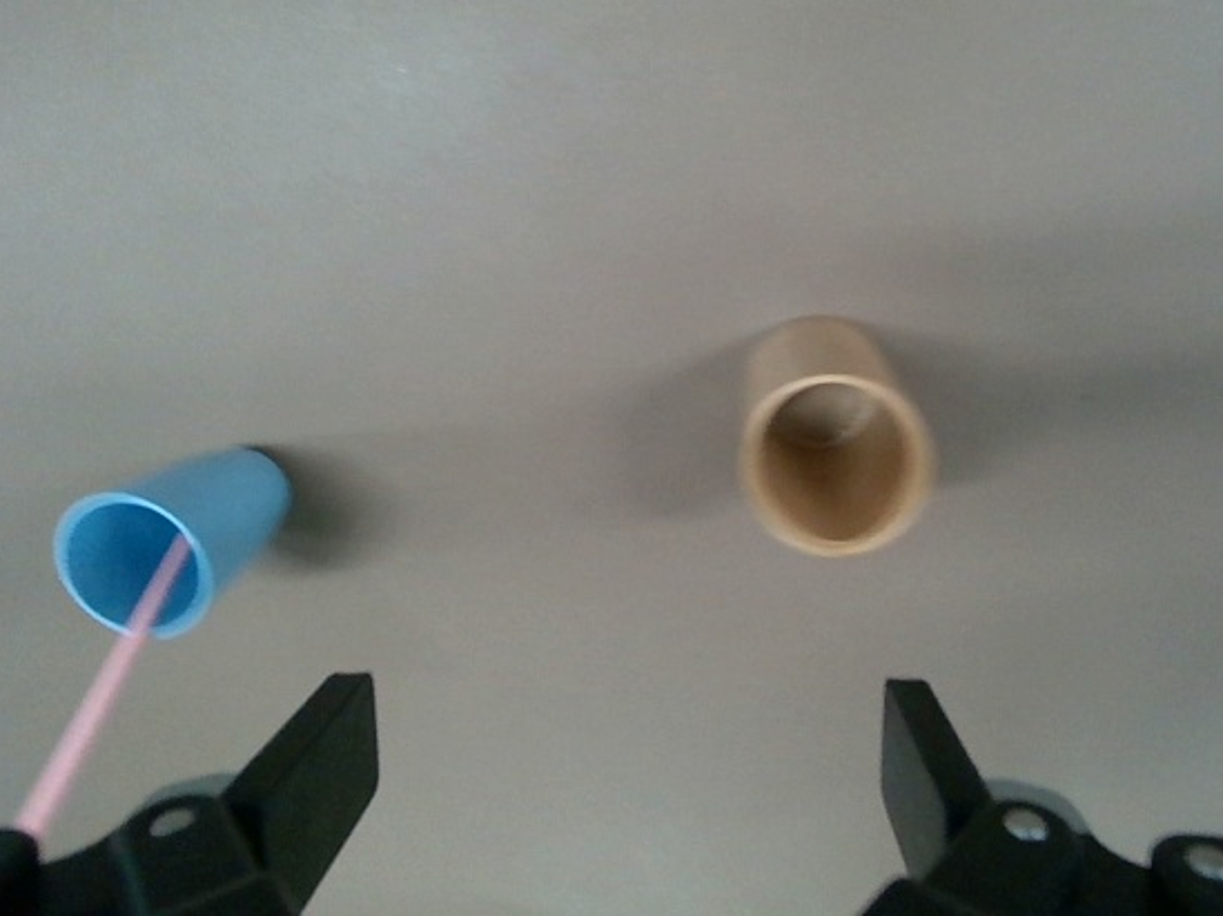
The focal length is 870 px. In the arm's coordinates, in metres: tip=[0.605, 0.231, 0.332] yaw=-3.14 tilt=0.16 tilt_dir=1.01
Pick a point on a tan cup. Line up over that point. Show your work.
Tan cup: at (836, 449)
Where the gripper would land: (720, 345)
Offset right in the image ≈ 0.065 m
Offset up in the image ≈ -0.055 m
Image right, in the arm's axes = (cos(yaw), sin(yaw)) = (cos(-3.14), sin(-3.14)) = (-1.000, -0.002)
Image up, in the arm's axes = (-sin(yaw), cos(yaw)) = (0.002, -1.000)
Move = offset right × image right + offset up × image up = 0.065 × (-1.000, -0.002) + (-0.055) × (0.002, -1.000) = (-0.065, 0.055) m
New position = tip + move = (0.605, 0.231) + (-0.065, 0.055) = (0.540, 0.286) m
Length of the move = √((-0.065)² + 0.055²) = 0.085 m
Lined up before the move (within 0.02 m)? 0.085 ≥ 0.02, so no
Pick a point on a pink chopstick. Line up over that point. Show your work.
Pink chopstick: at (45, 803)
Where the gripper would land: (720, 345)
Offset right in the image ≈ -0.284 m
Offset up in the image ≈ -0.167 m
Image right, in the arm's axes = (cos(yaw), sin(yaw)) = (cos(-3.14), sin(-3.14)) = (-1.000, -0.002)
Image up, in the arm's axes = (-sin(yaw), cos(yaw)) = (0.002, -1.000)
Move = offset right × image right + offset up × image up = -0.284 × (-1.000, -0.002) + (-0.167) × (0.002, -1.000) = (0.284, 0.168) m
New position = tip + move = (0.605, 0.231) + (0.284, 0.168) = (0.889, 0.399) m
Length of the move = √(0.284² + 0.168²) = 0.330 m
Lined up before the move (within 0.02 m)? 0.330 ≥ 0.02, so no
